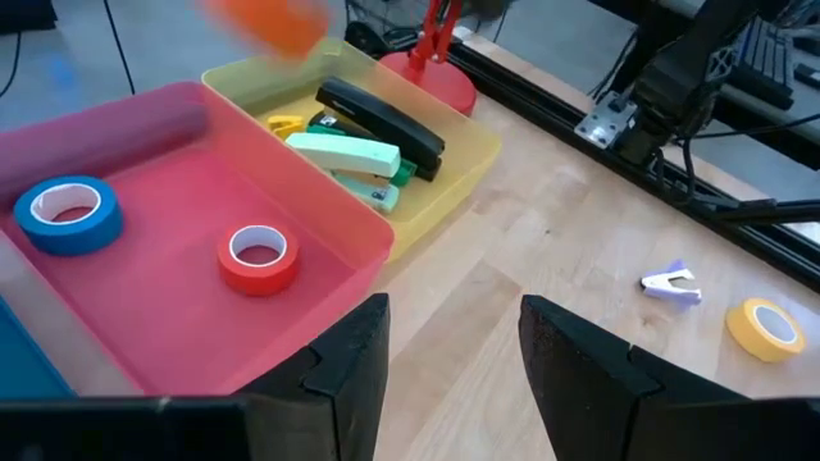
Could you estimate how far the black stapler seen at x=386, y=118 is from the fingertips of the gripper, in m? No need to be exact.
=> approx. 0.36 metres
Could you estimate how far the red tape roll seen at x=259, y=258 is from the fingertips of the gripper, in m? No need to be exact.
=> approx. 0.28 metres
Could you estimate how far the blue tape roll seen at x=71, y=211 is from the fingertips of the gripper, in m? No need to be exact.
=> approx. 0.36 metres
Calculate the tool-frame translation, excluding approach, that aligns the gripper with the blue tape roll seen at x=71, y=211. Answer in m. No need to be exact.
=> 0.28 metres to the left, 0.04 metres down
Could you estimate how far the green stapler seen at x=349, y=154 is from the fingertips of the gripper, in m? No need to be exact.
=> approx. 0.30 metres
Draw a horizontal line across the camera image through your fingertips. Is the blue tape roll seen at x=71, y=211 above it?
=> yes
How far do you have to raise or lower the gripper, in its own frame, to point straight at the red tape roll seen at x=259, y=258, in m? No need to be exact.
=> 0.08 metres down
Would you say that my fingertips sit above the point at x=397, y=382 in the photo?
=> yes
